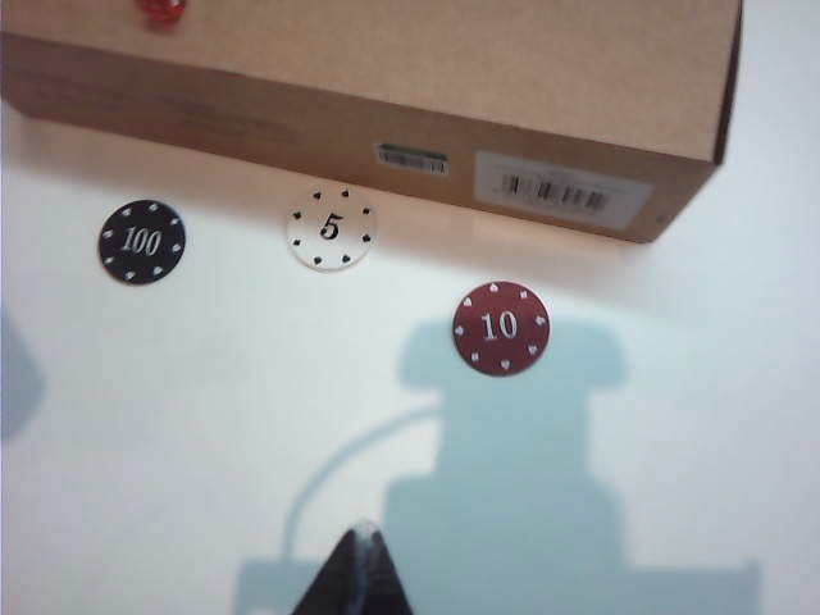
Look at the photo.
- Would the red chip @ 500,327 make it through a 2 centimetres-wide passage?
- No.
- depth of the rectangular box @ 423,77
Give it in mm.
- 188 millimetres.
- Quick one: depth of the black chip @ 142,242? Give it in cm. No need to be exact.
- 26 centimetres.
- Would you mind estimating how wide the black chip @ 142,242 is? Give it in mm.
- 39 millimetres.
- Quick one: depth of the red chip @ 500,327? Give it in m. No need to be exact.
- 0.24 metres.
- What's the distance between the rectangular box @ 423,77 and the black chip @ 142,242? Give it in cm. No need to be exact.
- 15 centimetres.
